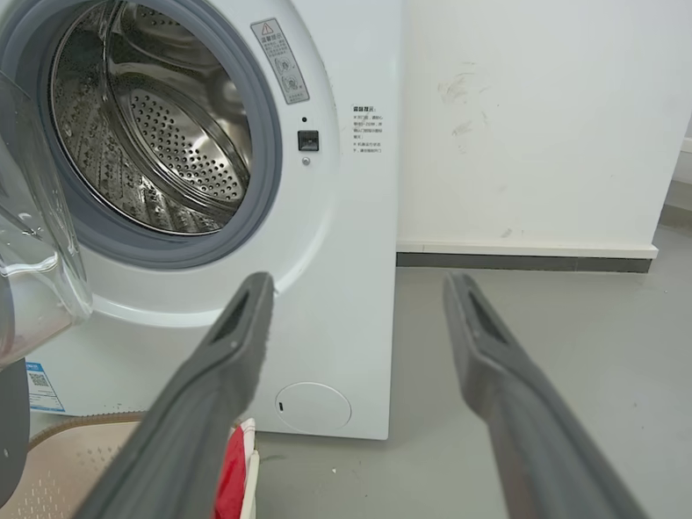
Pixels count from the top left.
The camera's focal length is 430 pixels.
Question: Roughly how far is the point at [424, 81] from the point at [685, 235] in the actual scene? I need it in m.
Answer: Around 1.012 metres.

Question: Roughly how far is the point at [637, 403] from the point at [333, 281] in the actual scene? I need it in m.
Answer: Around 0.629 metres.

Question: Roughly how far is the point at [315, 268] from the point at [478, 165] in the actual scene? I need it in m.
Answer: Around 0.673 metres.

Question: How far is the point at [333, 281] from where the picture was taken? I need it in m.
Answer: Around 0.539 metres.

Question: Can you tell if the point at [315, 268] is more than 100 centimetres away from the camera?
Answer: No.

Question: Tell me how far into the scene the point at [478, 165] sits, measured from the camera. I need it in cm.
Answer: Around 105.0 centimetres.

